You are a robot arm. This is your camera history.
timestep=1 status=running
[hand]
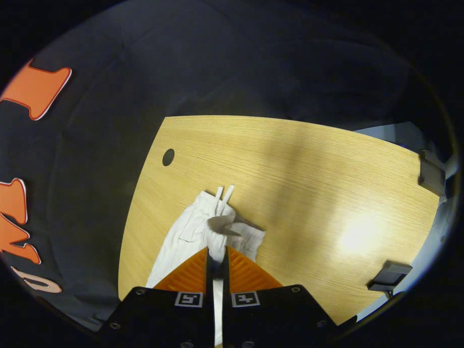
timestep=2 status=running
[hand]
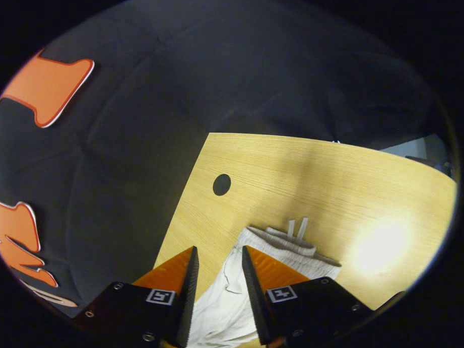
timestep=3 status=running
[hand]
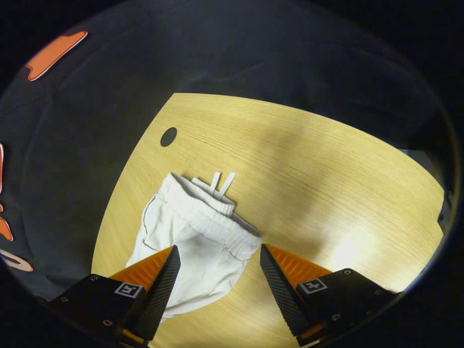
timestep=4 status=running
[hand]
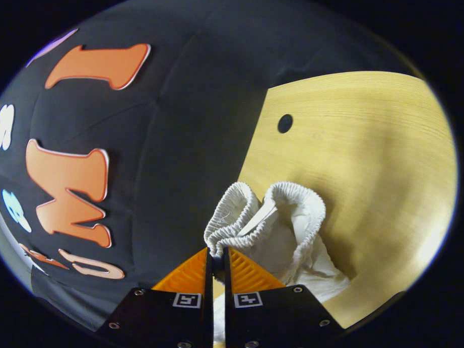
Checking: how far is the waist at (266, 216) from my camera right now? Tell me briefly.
Close to 5.7 inches.
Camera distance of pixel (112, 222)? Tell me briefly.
Close to 15.6 inches.
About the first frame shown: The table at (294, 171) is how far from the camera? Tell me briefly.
About 9.1 inches.
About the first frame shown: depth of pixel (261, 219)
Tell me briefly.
Around 9.3 inches.
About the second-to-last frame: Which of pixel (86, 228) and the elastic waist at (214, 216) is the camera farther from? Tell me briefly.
Pixel (86, 228) is deeper.
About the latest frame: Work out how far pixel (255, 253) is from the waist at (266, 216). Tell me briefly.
Estimated: 1.8 inches.
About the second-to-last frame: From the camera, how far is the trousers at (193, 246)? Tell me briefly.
It's roughly 7.3 inches from the lens.
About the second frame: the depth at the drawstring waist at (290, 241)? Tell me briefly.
Roughly 8.3 inches from the viewpoint.
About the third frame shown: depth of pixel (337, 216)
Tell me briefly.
The camera is 6.0 inches from pixel (337, 216).
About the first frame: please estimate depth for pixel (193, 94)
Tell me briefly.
It's 19.4 inches away.
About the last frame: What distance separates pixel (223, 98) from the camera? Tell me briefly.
It's 16.6 inches away.
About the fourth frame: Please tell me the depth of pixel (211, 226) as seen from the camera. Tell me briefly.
Roughly 6.6 inches.
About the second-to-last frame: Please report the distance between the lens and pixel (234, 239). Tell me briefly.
Roughly 6.8 inches.
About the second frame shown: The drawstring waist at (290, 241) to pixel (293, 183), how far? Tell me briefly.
approx 4.3 inches
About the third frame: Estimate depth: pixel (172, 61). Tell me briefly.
12.8 inches.
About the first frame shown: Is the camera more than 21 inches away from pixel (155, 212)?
no
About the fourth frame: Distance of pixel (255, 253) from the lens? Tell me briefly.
It's roughly 5.8 inches from the lens.
